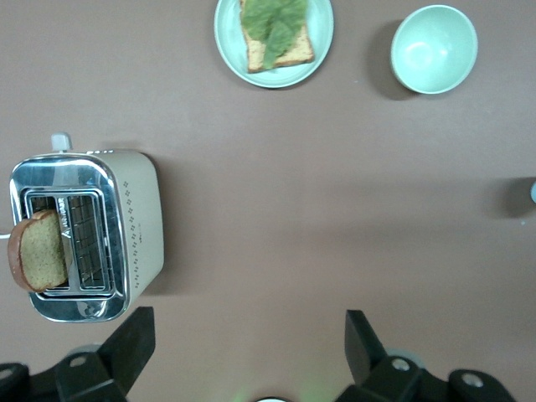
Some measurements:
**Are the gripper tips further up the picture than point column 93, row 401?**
Yes.

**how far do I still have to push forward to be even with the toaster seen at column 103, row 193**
That'd be 0.282 m.

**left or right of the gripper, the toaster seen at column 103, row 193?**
The toaster seen at column 103, row 193? left.

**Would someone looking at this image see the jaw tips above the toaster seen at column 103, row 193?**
No.

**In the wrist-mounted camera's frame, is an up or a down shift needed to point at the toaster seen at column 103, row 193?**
Go up to aim at the toaster seen at column 103, row 193.

